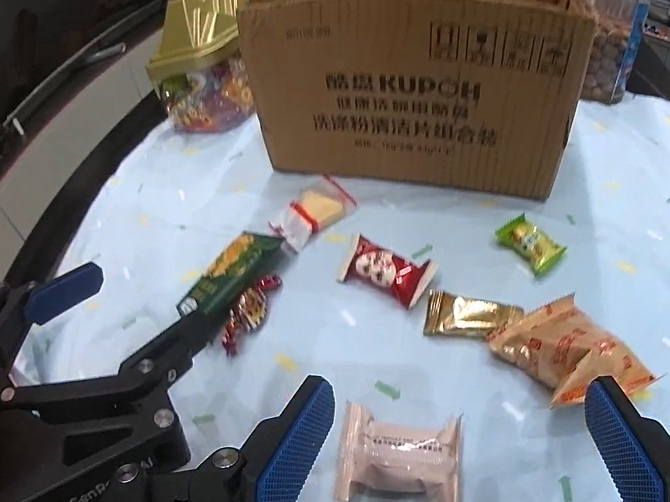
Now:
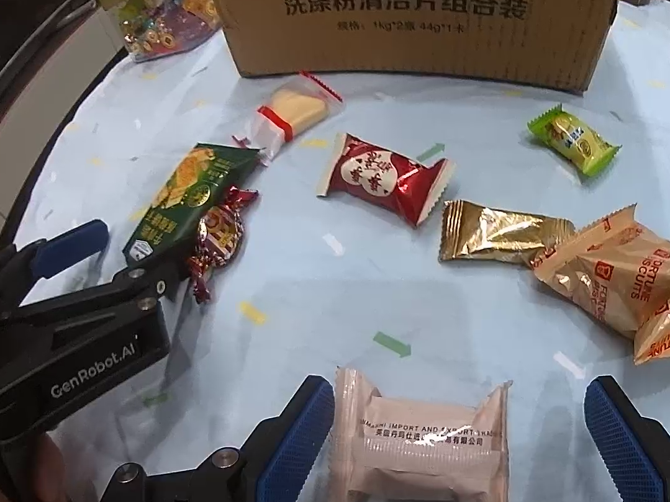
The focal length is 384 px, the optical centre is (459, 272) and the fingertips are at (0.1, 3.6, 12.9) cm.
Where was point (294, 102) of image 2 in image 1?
[319, 203]
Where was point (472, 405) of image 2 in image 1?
[438, 429]
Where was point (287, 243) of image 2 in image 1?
[312, 313]
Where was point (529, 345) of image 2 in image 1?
[483, 395]
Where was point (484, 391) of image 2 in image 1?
[449, 423]
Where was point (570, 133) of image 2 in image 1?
[527, 238]
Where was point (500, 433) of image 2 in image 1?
[455, 447]
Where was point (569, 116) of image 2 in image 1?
[528, 224]
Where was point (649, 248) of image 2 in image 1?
[571, 327]
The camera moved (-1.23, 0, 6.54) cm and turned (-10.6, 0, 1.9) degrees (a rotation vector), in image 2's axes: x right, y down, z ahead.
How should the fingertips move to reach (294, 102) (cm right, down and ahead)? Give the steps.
Match in image 1: (319, 203)
Lens distortion: too large to triangulate
Estimated depth ≈ 18.6 cm
Right of the camera ≈ -9.3 cm
Down from the camera ≈ -9.6 cm
Offset = (right, down, depth) - fingertips = (-9.3, -9.6, 18.6) - (0.1, 3.6, 12.9) = (-9.4, -13.2, 5.7) cm
Between the fingers? no
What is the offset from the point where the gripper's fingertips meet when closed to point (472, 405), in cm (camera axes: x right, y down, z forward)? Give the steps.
Match in image 1: (438, 429)
Lens distortion: too large to triangulate
Estimated depth ≈ 13.4 cm
Right of the camera ≈ 0.5 cm
Down from the camera ≈ 4.9 cm
Offset = (right, down, depth) - fingertips = (0.5, 4.9, 13.4) - (0.1, 3.6, 12.9) = (0.4, 1.3, 0.5) cm
Between the fingers? maybe
